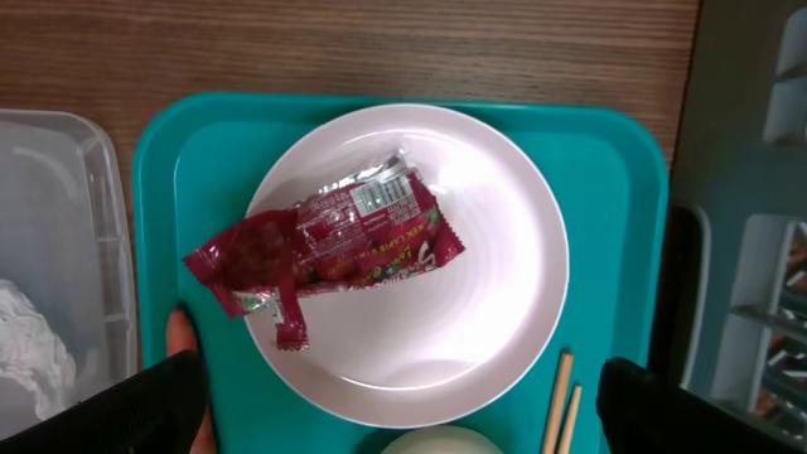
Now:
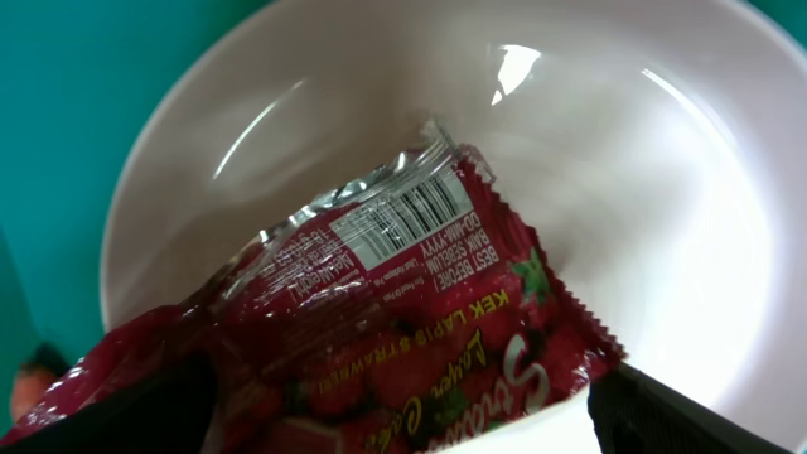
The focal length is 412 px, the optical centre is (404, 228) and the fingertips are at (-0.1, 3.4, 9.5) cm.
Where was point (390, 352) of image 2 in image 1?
[366, 254]
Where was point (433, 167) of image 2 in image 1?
[397, 173]
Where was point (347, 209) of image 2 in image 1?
[359, 185]
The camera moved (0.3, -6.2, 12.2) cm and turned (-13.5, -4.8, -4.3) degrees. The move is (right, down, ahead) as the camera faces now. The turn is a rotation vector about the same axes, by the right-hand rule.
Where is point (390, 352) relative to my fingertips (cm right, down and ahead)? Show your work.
Match in image 1: (366, 254)
Lens distortion: small
Corrected for the turn = (366, 254) rotated by (13.5, 4.8, 4.3) degrees = (402, 155)
Disparity in y = 155 − 352 = -197 px
Pixels from centre = 155 − 228 = -73 px
Depth = (focal length × move down − pixels from centre × move ahead) ÷ disparity = (412 × (-6.2) − (-73) × 12.2) ÷ (-197) = (-2554.4 − (-890.6)) ÷ (-197) = -1663.8 ÷ (-197) = 8.4 cm
Right of the camera = (x − centre x) × depth ÷ focal length = (390 − 404) × 8.4 ÷ 412 = -0.3 cm
Down from the camera = (y − centre y) × depth ÷ focal length = (352 − 228) × 8.4 ÷ 412 = 2.5 cm
Offset = (right, down, depth) − fingertips = (-0.3, 2.5, 8.4) − (-0.1, 3.4, 9.5) = (-0.2, -0.9, -1.1) cm
Between the fingers? maybe
